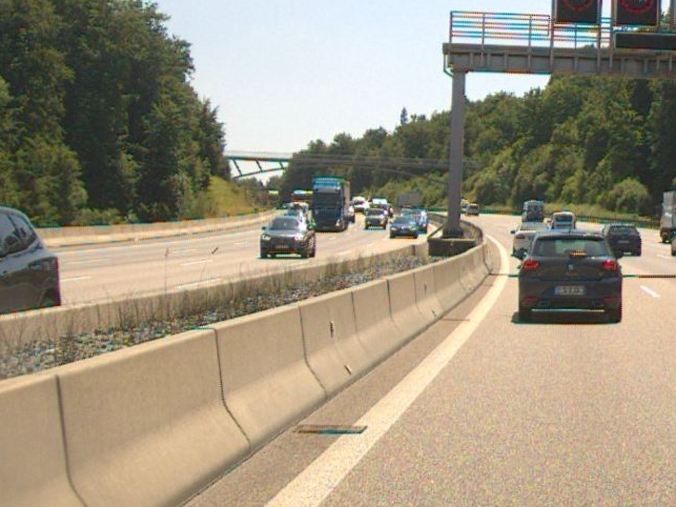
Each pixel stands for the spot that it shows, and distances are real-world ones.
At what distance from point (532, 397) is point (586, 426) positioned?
88.1 inches

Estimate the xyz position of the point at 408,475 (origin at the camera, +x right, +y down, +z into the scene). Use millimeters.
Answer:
(433, 1305, 10549)

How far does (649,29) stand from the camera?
5293 cm

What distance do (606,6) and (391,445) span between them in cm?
4331

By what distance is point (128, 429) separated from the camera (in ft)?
30.0

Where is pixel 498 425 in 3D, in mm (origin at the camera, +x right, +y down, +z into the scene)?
(1243, 1279, 13219)

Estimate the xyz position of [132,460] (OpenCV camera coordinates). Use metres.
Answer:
(-1.04, 1.01, 9.07)

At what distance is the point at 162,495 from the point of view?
9105 millimetres

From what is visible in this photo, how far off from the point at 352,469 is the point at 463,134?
145 feet

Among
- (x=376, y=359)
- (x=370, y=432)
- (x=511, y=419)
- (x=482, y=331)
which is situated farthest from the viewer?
(x=482, y=331)

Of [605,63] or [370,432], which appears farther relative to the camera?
[605,63]

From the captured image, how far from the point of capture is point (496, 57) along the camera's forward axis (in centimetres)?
5432

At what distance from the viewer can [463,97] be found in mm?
54416

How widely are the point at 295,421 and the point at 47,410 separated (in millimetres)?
5453

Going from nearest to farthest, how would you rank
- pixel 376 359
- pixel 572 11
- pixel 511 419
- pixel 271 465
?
pixel 271 465
pixel 511 419
pixel 376 359
pixel 572 11

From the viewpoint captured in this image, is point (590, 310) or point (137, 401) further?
point (590, 310)

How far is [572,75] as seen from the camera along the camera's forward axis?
54.2 meters

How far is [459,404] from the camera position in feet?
48.2

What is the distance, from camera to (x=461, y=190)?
178 feet

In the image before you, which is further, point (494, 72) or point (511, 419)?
point (494, 72)

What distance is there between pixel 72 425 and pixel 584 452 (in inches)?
175

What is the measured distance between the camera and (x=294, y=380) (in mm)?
14056

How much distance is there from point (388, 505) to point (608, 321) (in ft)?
60.1
